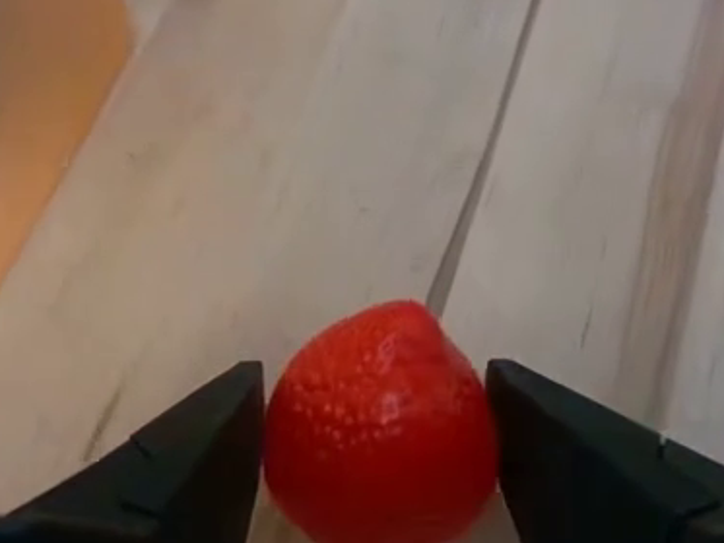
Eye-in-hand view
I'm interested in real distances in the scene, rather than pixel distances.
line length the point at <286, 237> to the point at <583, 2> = 8.7 cm
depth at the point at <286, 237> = 13.1 cm
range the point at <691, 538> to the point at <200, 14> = 14.6 cm
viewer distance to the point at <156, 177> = 13.8 cm
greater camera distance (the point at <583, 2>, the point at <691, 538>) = the point at <583, 2>
